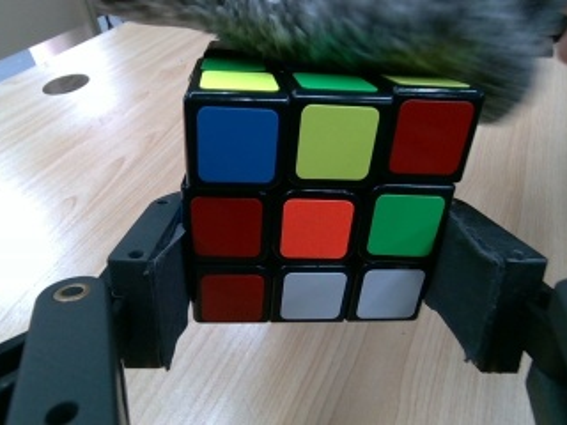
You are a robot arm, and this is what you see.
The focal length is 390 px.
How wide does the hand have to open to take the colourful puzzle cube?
Best guess: 5.9 centimeters.

